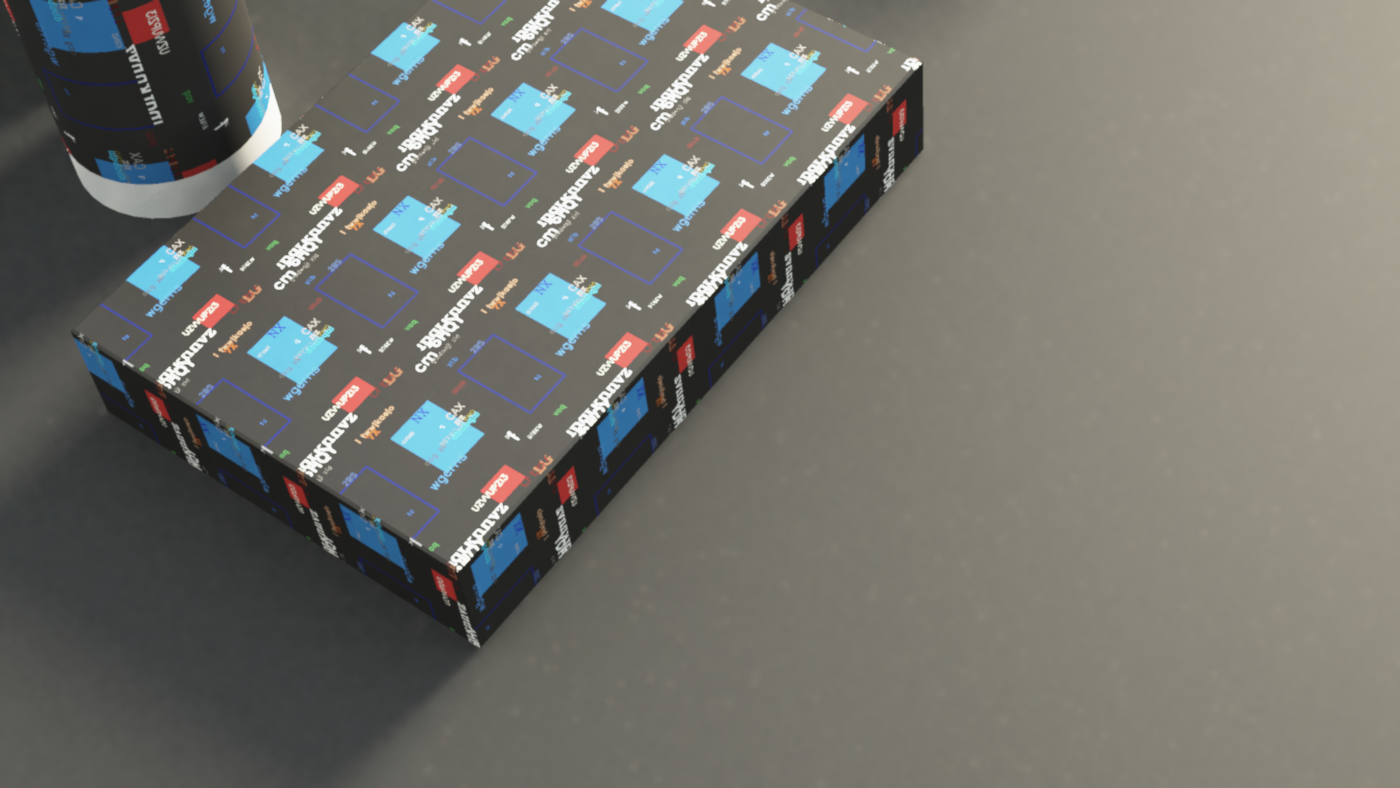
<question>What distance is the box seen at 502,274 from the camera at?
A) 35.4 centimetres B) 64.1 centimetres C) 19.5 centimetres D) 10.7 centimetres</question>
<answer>B)</answer>
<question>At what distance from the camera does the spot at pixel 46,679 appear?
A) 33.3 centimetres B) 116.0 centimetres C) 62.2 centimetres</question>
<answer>C)</answer>
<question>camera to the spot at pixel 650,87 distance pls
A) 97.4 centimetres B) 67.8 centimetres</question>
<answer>B)</answer>
